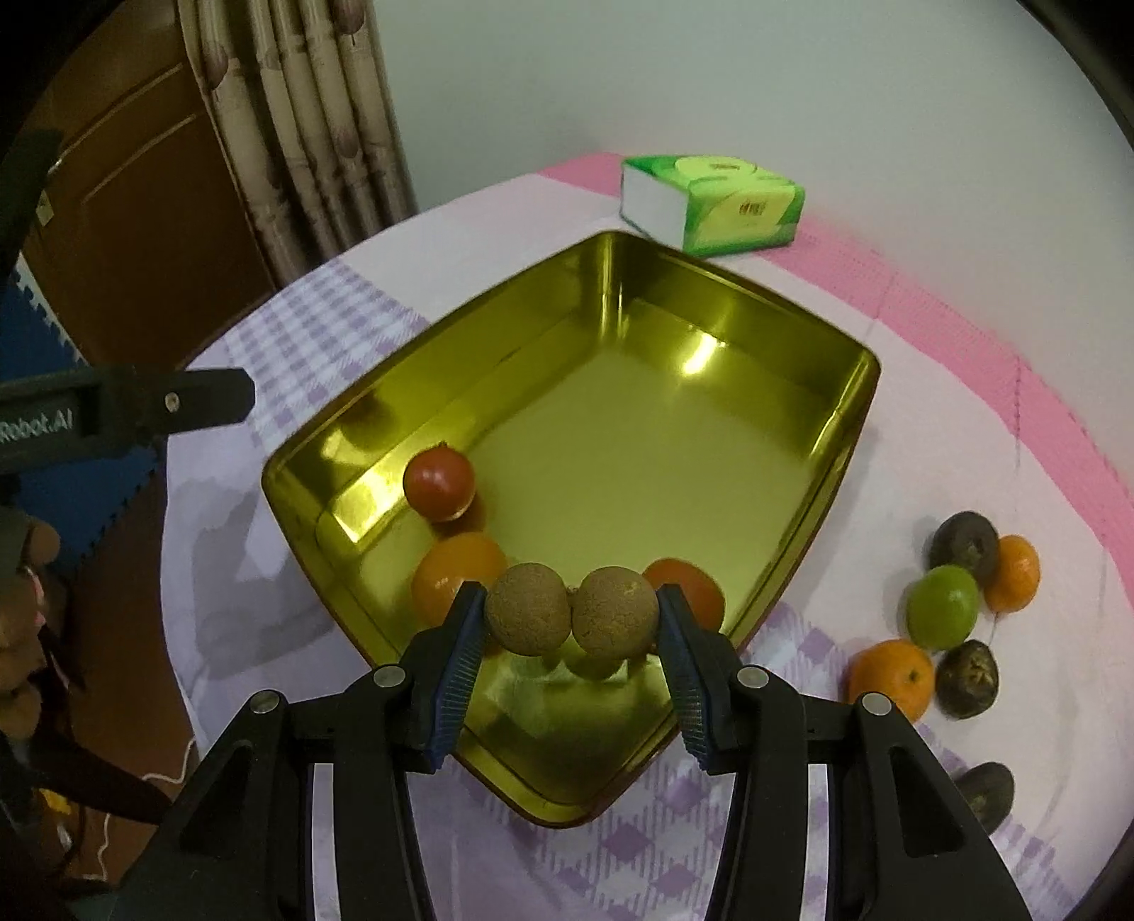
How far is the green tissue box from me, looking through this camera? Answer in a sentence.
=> I'd say 25.8 cm.
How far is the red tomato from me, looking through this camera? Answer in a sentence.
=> I'd say 16.6 cm.
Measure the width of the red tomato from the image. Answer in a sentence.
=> It measures about 3.1 cm.
